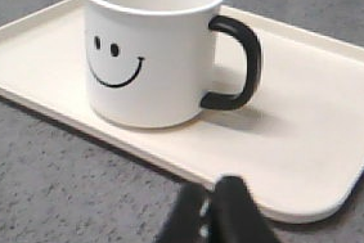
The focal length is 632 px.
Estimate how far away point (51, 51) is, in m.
0.503
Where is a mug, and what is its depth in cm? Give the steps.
Position in the image: (150, 43)
Opposite edges: (85, 48), (257, 37)
Size in pixels = √((257 - 85)² + (48 - 37)²) = 172 px
Physical size ≈ 11.0 cm
Distance = focal length × physical size / size in pixels = 632 × 11.0 / 172 = 40.4 cm
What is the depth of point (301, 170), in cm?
38.9
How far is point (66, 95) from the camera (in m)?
0.445
